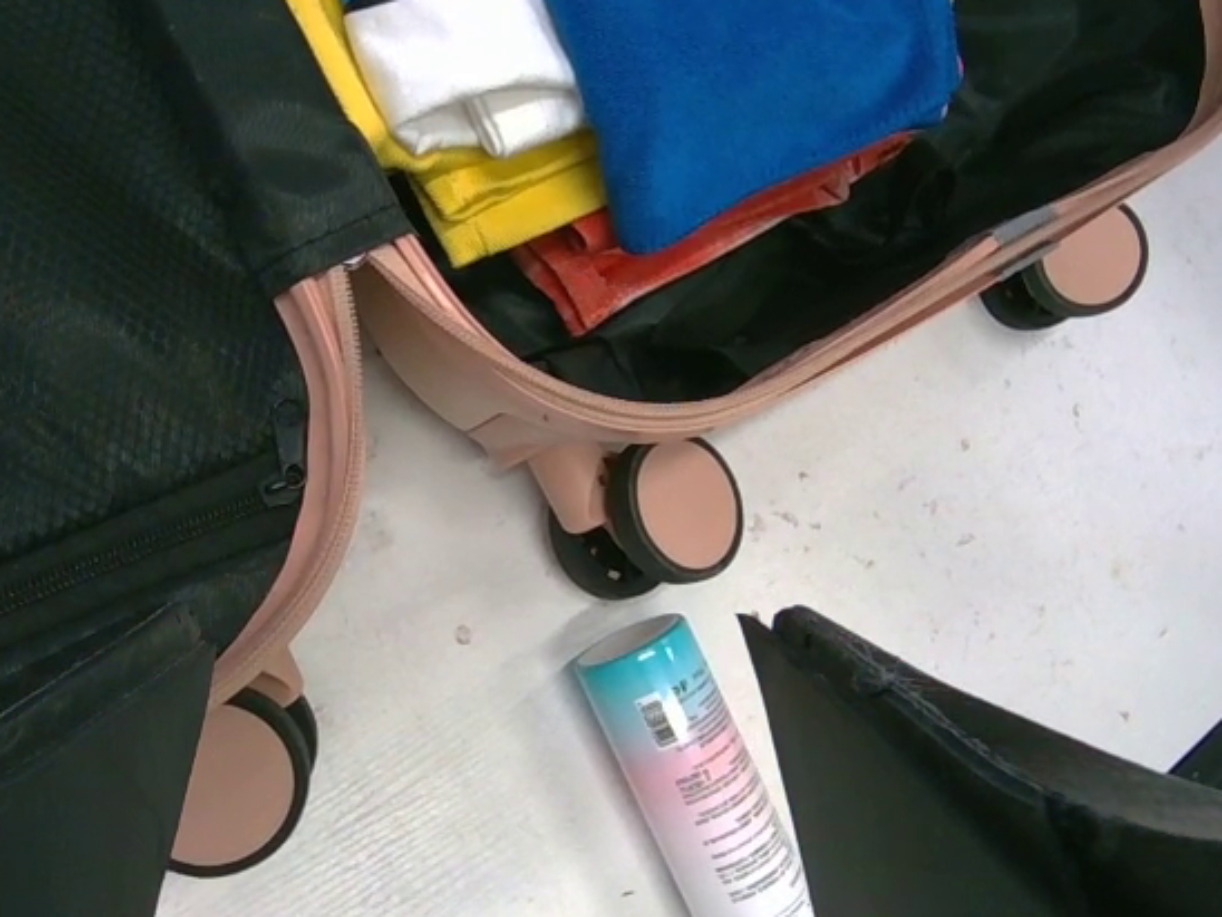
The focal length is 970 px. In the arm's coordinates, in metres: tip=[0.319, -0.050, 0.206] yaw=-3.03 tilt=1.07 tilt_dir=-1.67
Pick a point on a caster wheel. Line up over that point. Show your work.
Caster wheel: at (246, 793)
Spot straight below the gripper: (299, 640)
Offset right in the picture ≈ -0.021 m
Offset up in the picture ≈ -0.043 m
Picture right, in the arm's axes = (cos(yaw), sin(yaw)) = (cos(-3.03), sin(-3.03)) = (-0.994, -0.111)
Picture up, in the arm's axes = (-sin(yaw), cos(yaw)) = (0.111, -0.994)
Move = offset right * picture right + offset up * picture up = -0.021 * (-0.994, -0.111) + (-0.043) * (0.111, -0.994) = (0.016, 0.045) m
New position = tip + move = (0.319, -0.050) + (0.016, 0.045) = (0.335, -0.005) m
Distance to move = sqrt(0.016^2 + 0.045^2) = 0.048 m
Lined up already (within 0.02 m)? 0.048 >= 0.02, so no
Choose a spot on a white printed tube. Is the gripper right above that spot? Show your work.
White printed tube: at (725, 846)
Spot straight below the gripper: (299, 640)
Offset right in the picture ≈ 0.142 m
Offset up in the picture ≈ -0.068 m
Picture right, in the arm's axes = (cos(yaw), sin(yaw)) = (cos(-3.03), sin(-3.03)) = (-0.994, -0.111)
Picture up, in the arm's axes = (-sin(yaw), cos(yaw)) = (0.111, -0.994)
Move = offset right * picture right + offset up * picture up = 0.142 * (-0.994, -0.111) + (-0.068) * (0.111, -0.994) = (-0.149, 0.052) m
New position = tip + move = (0.319, -0.050) + (-0.149, 0.052) = (0.170, 0.002) m
Distance to move = sqrt((-0.149)^2 + 0.052^2) = 0.158 m
Lined up (within 0.02 m)? 0.158 >= 0.02, so no
